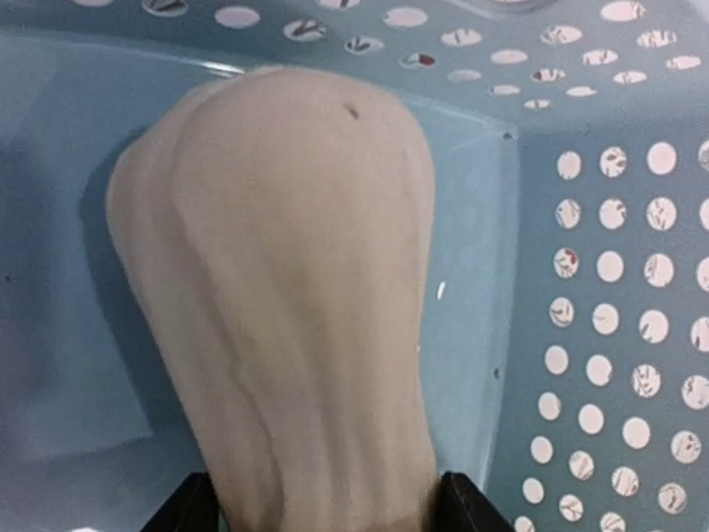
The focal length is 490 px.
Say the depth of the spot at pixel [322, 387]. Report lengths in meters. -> 0.066
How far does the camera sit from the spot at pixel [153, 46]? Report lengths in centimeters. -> 9.9
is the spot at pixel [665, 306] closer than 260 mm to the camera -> Yes.
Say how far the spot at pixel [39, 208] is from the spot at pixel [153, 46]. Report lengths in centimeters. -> 4.5
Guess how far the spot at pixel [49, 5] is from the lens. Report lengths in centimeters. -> 7.7
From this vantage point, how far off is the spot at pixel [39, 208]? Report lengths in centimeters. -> 9.0
